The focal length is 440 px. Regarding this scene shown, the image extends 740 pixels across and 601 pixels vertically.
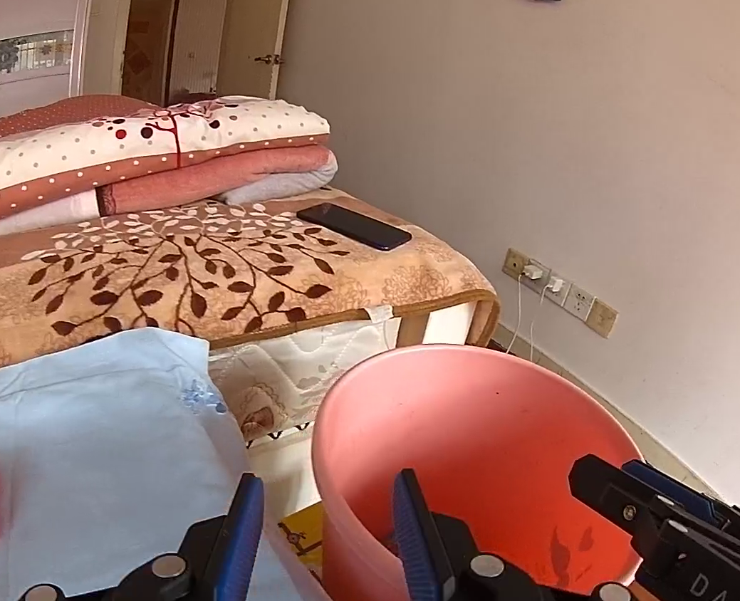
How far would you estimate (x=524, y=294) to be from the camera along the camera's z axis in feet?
4.538

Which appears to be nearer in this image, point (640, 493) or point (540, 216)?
point (640, 493)

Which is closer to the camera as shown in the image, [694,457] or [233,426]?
[233,426]

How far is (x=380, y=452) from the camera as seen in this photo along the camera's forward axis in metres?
0.337

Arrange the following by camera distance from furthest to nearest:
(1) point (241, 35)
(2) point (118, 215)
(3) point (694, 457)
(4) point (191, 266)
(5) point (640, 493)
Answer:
(1) point (241, 35) > (3) point (694, 457) > (2) point (118, 215) > (4) point (191, 266) > (5) point (640, 493)

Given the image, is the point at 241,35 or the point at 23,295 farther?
the point at 241,35

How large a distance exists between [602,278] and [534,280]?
23.4 cm

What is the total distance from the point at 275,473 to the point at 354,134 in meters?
1.753

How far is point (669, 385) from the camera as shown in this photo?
3.307 ft

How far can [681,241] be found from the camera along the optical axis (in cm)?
95.6

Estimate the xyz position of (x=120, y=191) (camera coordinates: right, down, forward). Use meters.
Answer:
(-0.329, -0.160, 0.514)

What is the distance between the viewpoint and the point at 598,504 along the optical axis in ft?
0.453

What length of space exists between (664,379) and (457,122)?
109.2cm

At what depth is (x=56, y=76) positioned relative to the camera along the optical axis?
1.684m

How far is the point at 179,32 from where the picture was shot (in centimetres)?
273.6

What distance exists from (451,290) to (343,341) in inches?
5.98

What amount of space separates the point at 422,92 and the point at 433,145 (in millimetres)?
230

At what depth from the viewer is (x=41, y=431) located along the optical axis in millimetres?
213

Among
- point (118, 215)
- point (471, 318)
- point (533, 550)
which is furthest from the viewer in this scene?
point (471, 318)

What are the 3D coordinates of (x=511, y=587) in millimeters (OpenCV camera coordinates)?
(28, 51, 65)

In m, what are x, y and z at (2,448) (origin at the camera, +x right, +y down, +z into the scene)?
(-0.231, 0.084, 0.192)

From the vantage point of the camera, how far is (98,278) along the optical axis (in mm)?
374

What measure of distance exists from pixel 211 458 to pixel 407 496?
6.62 inches
